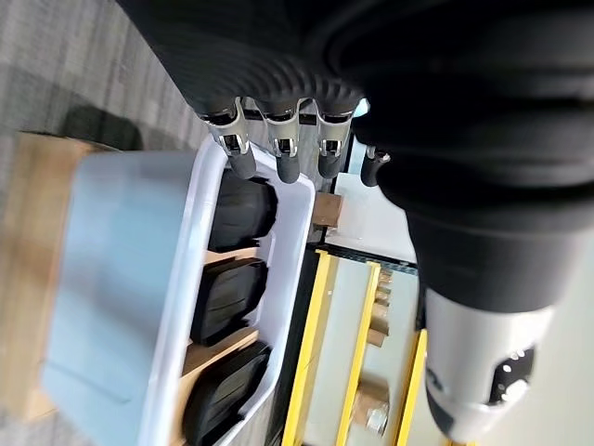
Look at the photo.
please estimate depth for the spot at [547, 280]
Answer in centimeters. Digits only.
6.1
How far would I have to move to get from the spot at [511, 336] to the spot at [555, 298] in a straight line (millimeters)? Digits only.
13
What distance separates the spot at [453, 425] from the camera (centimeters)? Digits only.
9.7
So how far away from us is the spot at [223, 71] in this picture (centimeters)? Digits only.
8.6
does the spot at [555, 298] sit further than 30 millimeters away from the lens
Yes
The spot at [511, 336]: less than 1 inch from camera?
No
